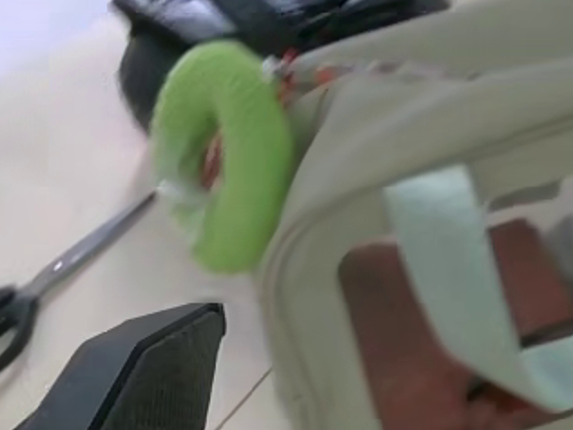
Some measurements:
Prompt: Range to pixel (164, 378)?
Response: Approximately 8.1 cm

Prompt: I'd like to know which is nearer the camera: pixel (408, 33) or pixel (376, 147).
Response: Pixel (376, 147)

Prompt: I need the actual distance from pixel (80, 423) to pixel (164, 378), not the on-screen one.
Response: Approximately 1.4 cm

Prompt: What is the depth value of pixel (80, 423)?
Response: Approximately 6.8 cm

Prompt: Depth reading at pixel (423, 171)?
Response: Approximately 19.5 cm

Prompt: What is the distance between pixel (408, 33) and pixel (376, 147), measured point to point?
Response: Approximately 6.5 cm

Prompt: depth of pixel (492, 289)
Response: Approximately 20.4 cm

